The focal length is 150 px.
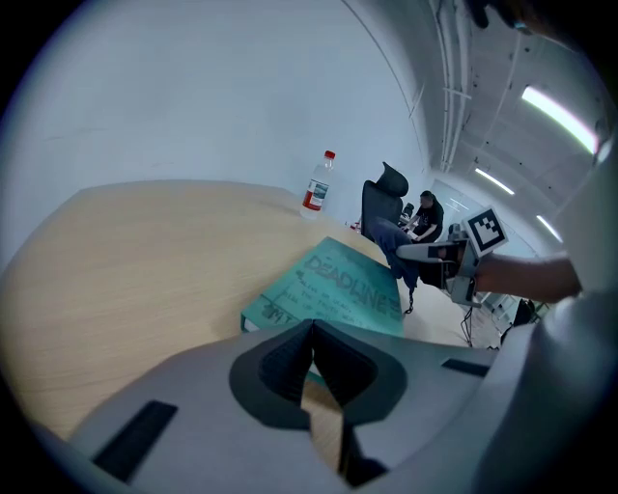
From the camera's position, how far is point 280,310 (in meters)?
0.135

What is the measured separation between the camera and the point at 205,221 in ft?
0.905

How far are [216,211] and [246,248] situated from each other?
17.0 centimetres

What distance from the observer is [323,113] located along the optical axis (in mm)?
693

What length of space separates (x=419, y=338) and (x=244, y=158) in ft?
2.882

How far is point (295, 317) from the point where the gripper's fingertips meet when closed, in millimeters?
34

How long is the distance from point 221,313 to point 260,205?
0.397m

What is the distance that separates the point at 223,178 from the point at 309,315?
0.718 meters

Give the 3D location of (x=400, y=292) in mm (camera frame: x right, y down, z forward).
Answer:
(218, 106, 305)

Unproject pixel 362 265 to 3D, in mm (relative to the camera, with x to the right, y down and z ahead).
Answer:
(102, 33, 264)

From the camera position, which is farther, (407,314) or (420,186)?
(420,186)

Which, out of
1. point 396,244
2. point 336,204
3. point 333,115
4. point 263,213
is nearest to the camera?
point 396,244

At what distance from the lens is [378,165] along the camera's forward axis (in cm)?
138.3

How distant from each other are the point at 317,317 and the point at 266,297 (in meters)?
0.055

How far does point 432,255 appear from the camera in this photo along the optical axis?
202mm

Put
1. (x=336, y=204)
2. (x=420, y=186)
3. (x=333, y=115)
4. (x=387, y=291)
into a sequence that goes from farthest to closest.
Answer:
(x=420, y=186)
(x=336, y=204)
(x=333, y=115)
(x=387, y=291)

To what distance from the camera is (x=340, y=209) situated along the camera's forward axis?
4.599ft

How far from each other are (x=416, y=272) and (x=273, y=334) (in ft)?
0.882

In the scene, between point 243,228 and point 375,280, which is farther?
point 243,228

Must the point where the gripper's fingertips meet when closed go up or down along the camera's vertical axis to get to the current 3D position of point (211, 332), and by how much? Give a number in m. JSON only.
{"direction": "down", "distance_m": 0.031}

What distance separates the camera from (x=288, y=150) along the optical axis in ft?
2.371

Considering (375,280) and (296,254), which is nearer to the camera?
(375,280)

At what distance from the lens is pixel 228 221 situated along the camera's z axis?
1.008ft

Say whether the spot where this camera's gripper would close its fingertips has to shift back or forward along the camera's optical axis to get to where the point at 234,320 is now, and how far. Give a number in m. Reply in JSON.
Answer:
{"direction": "forward", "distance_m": 0.029}

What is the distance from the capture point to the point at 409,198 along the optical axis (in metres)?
2.788

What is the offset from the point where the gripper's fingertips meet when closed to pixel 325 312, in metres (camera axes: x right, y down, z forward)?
(0.011, 0.016, 0.040)

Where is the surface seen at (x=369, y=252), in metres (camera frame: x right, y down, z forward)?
(0.185, 0.013, 0.422)
